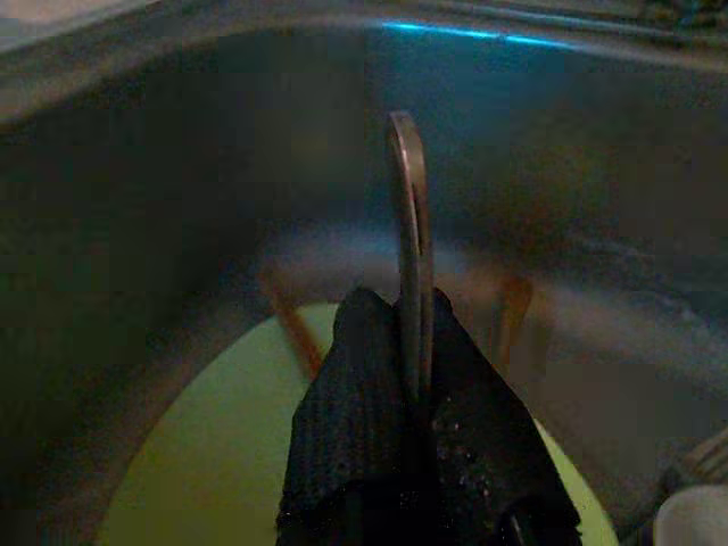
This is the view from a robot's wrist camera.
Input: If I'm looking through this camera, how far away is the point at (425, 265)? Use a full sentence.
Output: The camera sees the point at (425, 265) at a depth of 6.5 centimetres.
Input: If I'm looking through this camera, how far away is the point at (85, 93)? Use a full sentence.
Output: The camera sees the point at (85, 93) at a depth of 17.9 centimetres.
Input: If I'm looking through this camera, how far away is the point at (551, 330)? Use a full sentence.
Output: The camera sees the point at (551, 330) at a depth of 29.6 centimetres.
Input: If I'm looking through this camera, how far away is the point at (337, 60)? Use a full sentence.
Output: The camera sees the point at (337, 60) at a depth of 24.9 centimetres.
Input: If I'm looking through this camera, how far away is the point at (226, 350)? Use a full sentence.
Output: The camera sees the point at (226, 350) at a depth of 26.0 centimetres.
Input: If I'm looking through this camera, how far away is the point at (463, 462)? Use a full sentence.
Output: The camera sees the point at (463, 462) at a depth of 5.8 centimetres.
